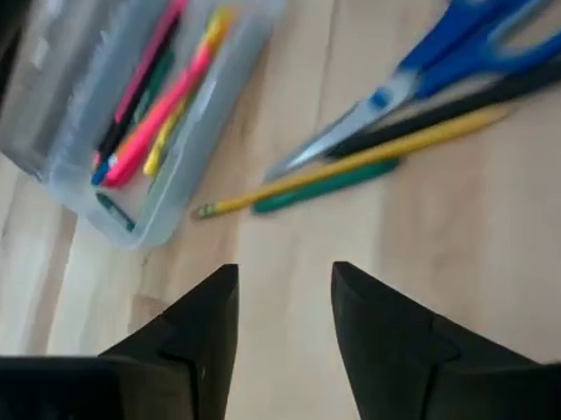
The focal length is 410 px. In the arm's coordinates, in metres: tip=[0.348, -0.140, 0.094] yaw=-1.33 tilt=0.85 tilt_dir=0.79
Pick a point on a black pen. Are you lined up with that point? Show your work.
Black pen: pixel (472, 103)
Going straight down, the gripper lands at: (385, 316)
Offset right in the picture: about 0.055 m
Offset up in the picture: about 0.093 m
Picture right, in the arm's axes = (cos(yaw), sin(yaw)) = (cos(-1.33), sin(-1.33)) = (0.238, -0.971)
Picture up, in the arm's axes = (-sin(yaw), cos(yaw)) = (0.971, 0.238)
Move = offset right * picture right + offset up * picture up = 0.055 * (0.238, -0.971) + 0.093 * (0.971, 0.238) = (0.103, -0.031) m
New position = tip + move = (0.348, -0.140) + (0.103, -0.031) = (0.451, -0.171) m
Length of the move = sqrt(0.103^2 + (-0.031)^2) = 0.108 m
Lined up (within 0.02 m)? 0.108 >= 0.02, so no
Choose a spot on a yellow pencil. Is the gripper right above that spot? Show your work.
Yellow pencil: pixel (372, 159)
Going straight down, the gripper lands at: (385, 316)
Offset right in the picture: about 0.005 m (measured in the arm's xy plane; from this camera angle, the point appears left of the landing spot)
Offset up in the picture: about 0.078 m
Picture right, in the arm's axes = (cos(yaw), sin(yaw)) = (cos(-1.33), sin(-1.33)) = (0.238, -0.971)
Picture up, in the arm's axes = (-sin(yaw), cos(yaw)) = (0.971, 0.238)
Move = offset right * picture right + offset up * picture up = 0.005 * (0.238, -0.971) + 0.078 * (0.971, 0.238) = (0.077, 0.014) m
New position = tip + move = (0.348, -0.140) + (0.077, 0.014) = (0.425, -0.126) m
Length of the move = sqrt(0.077^2 + 0.014^2) = 0.078 m
Lined up (within 0.02 m)? 0.078 >= 0.02, so no
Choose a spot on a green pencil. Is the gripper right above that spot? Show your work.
Green pencil: pixel (322, 188)
Going straight down, the gripper lands at: (385, 316)
Offset right in the picture: about -0.025 m
Offset up in the picture: about 0.070 m
Picture right, in the arm's axes = (cos(yaw), sin(yaw)) = (cos(-1.33), sin(-1.33)) = (0.238, -0.971)
Picture up, in the arm's axes = (-sin(yaw), cos(yaw)) = (0.971, 0.238)
Move = offset right * picture right + offset up * picture up = -0.025 * (0.238, -0.971) + 0.070 * (0.971, 0.238) = (0.062, 0.041) m
New position = tip + move = (0.348, -0.140) + (0.062, 0.041) = (0.410, -0.099) m
Length of the move = sqrt(0.062^2 + 0.041^2) = 0.074 m
Lined up (within 0.02 m)? 0.074 >= 0.02, so no
